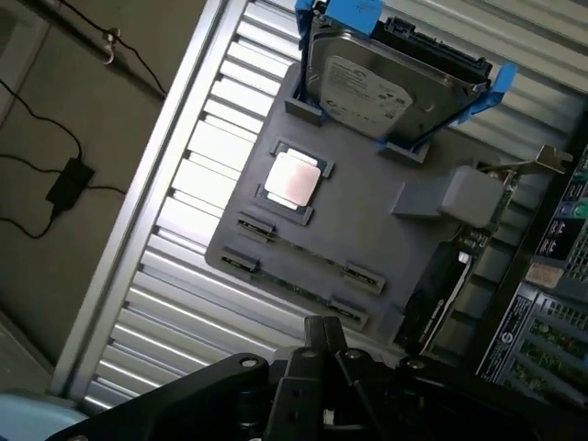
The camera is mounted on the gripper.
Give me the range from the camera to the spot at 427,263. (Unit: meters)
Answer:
0.338
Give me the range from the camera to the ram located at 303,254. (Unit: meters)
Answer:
0.340
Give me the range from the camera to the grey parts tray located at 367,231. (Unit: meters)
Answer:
0.338
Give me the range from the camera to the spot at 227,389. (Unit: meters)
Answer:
0.093
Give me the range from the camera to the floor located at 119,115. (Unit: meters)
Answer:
1.182
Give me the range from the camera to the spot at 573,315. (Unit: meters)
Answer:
0.283
